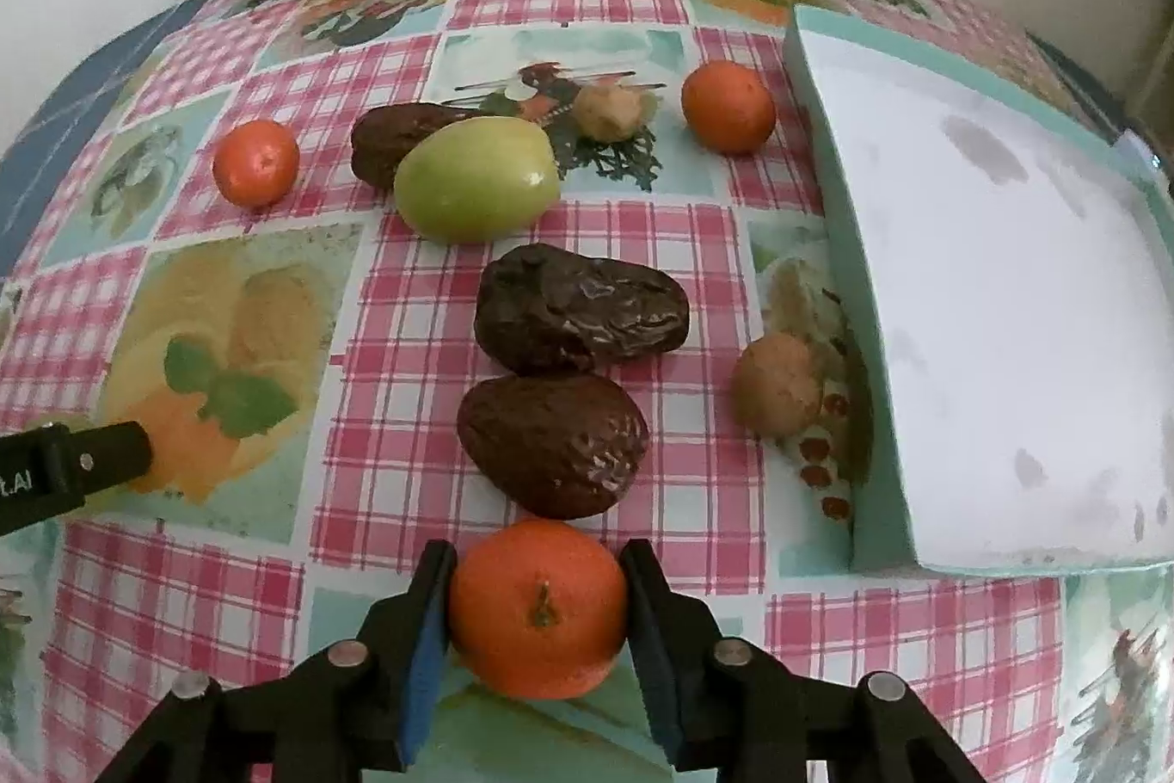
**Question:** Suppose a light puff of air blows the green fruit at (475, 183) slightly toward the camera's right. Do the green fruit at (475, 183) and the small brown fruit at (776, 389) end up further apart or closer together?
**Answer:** Closer together

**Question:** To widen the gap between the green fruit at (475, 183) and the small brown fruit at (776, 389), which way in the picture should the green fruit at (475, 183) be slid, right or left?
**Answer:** Left

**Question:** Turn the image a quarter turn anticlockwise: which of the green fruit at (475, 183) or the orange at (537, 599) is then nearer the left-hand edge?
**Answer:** The green fruit

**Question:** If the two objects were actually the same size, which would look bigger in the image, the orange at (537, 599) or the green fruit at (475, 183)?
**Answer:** The orange

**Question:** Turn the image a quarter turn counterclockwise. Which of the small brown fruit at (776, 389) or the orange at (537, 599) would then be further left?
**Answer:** The small brown fruit

